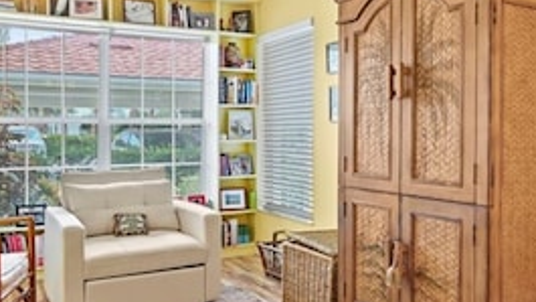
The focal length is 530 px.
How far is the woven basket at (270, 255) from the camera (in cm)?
419.9
